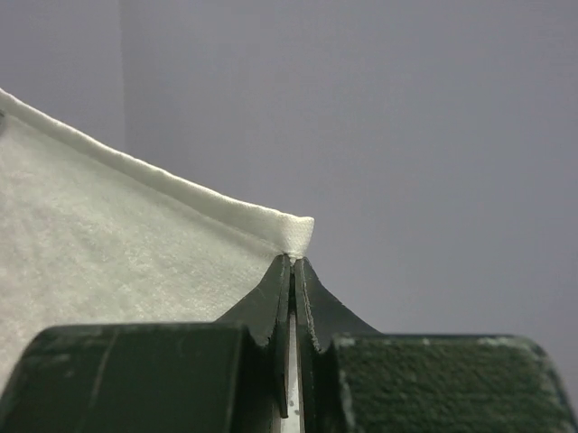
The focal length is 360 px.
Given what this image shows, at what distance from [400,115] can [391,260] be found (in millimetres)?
257

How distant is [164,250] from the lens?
0.606 ft

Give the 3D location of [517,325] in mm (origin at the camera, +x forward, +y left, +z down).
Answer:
(584, -368, 172)

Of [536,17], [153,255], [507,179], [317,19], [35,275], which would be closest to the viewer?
[153,255]

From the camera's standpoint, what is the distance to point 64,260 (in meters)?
0.213

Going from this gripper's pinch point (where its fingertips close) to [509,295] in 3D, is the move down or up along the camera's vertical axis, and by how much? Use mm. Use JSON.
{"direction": "down", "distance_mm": 102}

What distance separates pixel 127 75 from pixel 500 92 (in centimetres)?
74.9

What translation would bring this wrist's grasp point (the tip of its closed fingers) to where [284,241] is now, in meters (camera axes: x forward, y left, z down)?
(0.000, 0.004, -0.010)

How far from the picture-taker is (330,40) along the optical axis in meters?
0.555

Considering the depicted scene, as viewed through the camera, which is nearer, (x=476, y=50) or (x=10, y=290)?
(x=10, y=290)

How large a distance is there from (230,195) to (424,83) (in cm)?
45.2

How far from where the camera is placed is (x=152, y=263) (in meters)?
0.189

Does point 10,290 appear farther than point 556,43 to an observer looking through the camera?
No

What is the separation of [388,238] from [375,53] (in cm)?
30.7

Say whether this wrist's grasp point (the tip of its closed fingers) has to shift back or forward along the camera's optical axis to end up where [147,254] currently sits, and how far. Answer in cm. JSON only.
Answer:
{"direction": "forward", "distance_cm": 4.0}

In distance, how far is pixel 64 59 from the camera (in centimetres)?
70.4

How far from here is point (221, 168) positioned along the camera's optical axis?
76.6 cm

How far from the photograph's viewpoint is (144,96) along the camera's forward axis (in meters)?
0.797

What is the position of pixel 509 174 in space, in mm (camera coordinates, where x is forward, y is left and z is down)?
(508, -308, -69)

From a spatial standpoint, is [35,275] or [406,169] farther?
[406,169]

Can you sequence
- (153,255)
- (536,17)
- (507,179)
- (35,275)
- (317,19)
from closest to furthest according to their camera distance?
(153,255) < (35,275) < (536,17) < (507,179) < (317,19)

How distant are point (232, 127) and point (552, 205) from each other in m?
0.559

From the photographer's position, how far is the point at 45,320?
0.223 meters

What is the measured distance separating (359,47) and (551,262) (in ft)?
1.425

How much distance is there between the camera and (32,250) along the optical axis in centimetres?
22.1

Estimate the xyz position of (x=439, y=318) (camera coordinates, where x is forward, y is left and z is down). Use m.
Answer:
(0.649, -0.263, 0.178)

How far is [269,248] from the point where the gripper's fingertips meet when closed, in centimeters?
1.4
